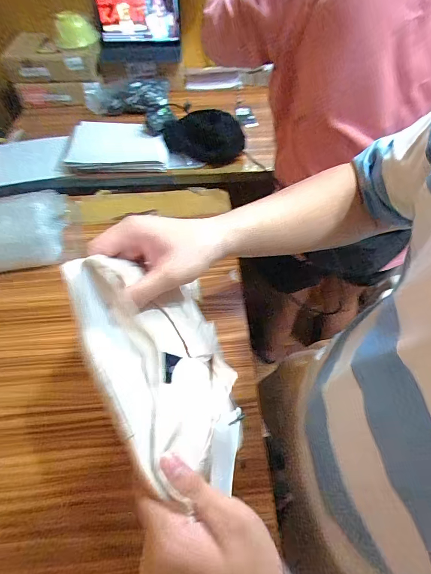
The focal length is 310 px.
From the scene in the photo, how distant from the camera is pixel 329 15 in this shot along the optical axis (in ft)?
1.367

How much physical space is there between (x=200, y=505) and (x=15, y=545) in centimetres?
34.8

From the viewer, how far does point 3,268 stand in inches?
24.40

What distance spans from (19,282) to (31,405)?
10.11 inches

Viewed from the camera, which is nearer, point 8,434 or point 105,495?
point 105,495

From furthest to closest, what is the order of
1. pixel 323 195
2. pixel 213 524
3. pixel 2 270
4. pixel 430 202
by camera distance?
pixel 2 270
pixel 323 195
pixel 430 202
pixel 213 524

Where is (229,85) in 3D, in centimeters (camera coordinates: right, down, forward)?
(4.9, -71.6, 110.5)

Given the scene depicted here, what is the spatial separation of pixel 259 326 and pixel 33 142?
86.4cm

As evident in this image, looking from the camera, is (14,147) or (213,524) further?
(14,147)

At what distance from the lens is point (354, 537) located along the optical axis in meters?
0.331

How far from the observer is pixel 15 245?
61.0 cm

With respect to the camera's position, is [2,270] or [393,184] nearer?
[393,184]

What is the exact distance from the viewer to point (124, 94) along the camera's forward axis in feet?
3.105

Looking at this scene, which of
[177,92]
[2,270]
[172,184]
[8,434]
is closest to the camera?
[8,434]

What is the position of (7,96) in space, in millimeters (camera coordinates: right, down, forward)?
(-662, -611, 994)

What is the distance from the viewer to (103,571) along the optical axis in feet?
1.230

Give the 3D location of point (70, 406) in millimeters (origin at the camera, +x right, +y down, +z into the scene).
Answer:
(-224, 186, 488)

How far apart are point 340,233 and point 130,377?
0.291 metres

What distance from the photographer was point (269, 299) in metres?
0.968

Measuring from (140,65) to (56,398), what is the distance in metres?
1.025

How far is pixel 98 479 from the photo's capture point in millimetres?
432

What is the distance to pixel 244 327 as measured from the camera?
0.569 metres

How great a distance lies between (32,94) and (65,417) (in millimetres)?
1018
